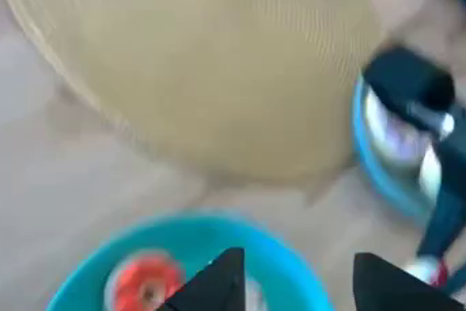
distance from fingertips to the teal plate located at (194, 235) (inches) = 7
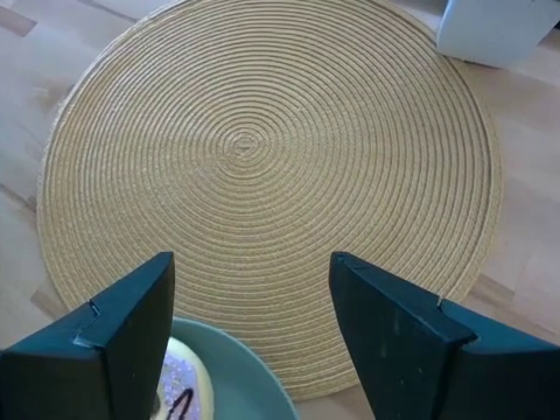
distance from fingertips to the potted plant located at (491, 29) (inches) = 10
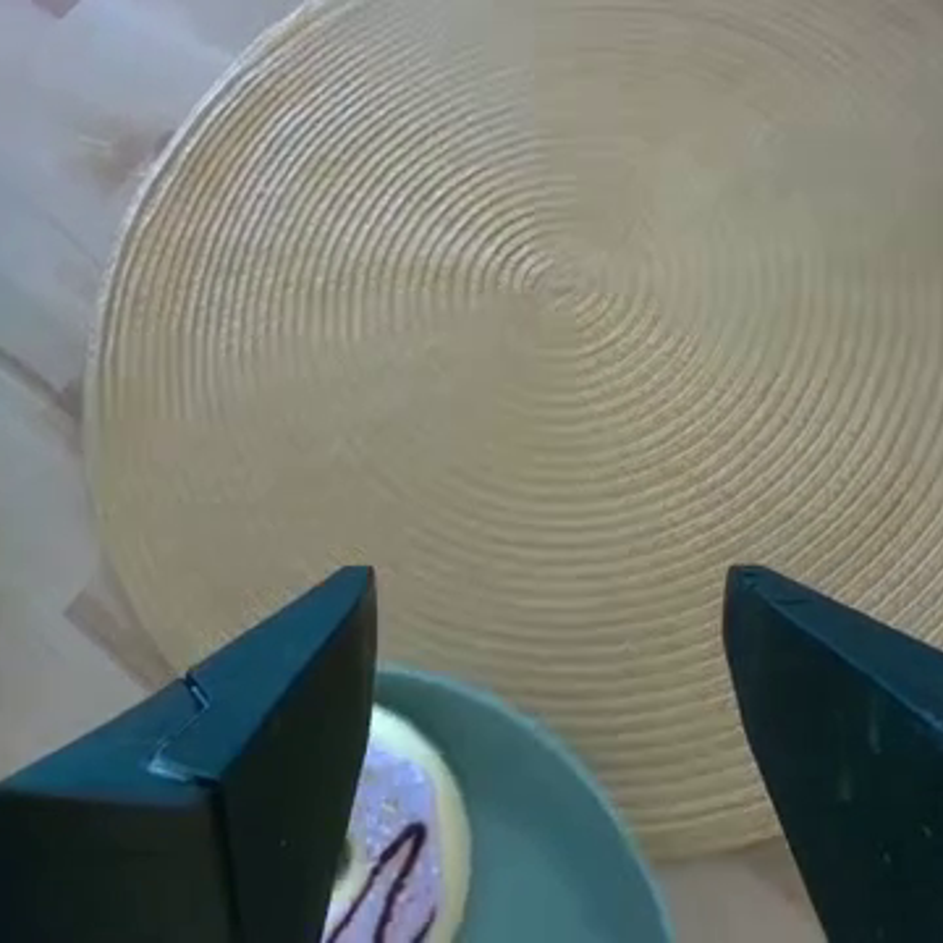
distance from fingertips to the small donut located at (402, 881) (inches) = 6
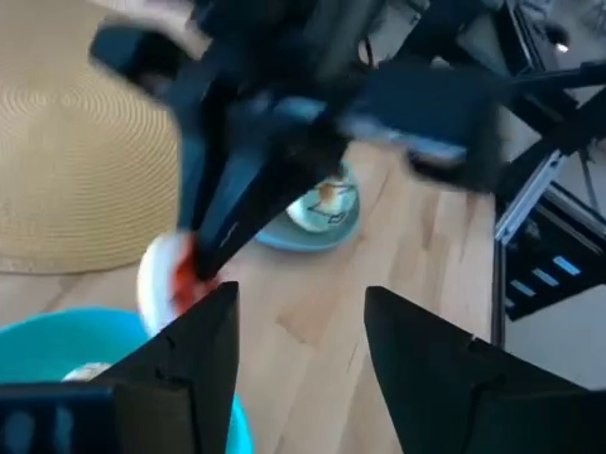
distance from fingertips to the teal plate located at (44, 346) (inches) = 9
